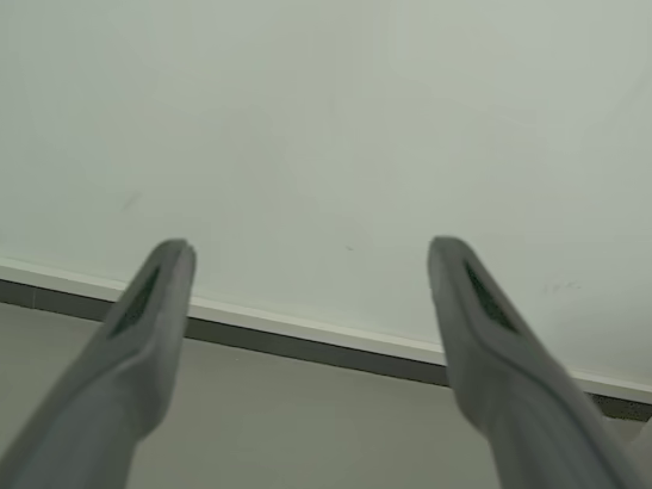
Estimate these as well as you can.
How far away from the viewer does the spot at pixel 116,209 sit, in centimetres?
68.6 centimetres.
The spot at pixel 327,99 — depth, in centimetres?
62.5 centimetres.
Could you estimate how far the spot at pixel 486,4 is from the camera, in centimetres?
57.9 centimetres.
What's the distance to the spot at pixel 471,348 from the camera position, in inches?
3.5 inches.
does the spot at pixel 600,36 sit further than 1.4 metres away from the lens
No.
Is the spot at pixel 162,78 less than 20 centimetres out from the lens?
No.
